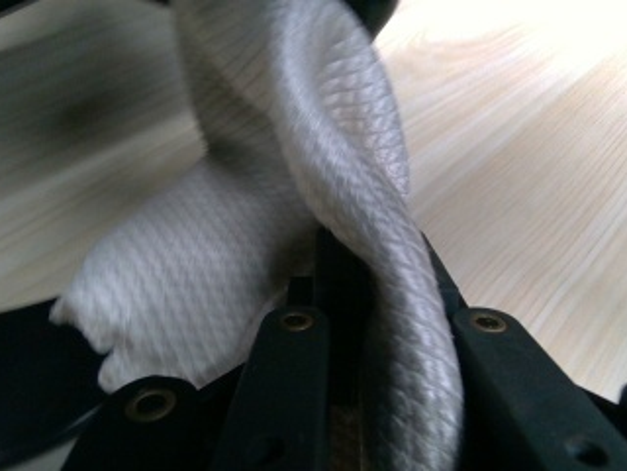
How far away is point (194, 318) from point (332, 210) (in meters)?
0.043

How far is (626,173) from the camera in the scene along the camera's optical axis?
17.4 centimetres

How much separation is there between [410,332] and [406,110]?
14.2 cm

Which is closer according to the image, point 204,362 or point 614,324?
point 204,362

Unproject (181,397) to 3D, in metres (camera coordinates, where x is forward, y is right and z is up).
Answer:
(0.061, -0.019, -0.023)

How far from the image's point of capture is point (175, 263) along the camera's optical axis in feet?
0.349

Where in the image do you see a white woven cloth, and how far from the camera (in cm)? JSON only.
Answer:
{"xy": [208, 275], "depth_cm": 10.5}

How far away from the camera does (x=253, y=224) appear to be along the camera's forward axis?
0.389ft

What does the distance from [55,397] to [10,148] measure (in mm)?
112

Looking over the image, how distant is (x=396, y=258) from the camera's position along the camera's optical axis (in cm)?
7.4

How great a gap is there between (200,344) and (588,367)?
4.29 inches

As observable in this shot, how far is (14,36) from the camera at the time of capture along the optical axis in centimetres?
20.5

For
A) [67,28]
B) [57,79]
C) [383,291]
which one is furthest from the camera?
[67,28]

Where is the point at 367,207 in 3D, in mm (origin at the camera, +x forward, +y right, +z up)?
(78, 10, 5)

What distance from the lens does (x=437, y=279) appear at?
3.17 inches

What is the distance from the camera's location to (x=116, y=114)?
174mm

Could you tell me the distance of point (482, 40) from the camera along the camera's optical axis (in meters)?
0.236

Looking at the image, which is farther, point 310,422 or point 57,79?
point 57,79
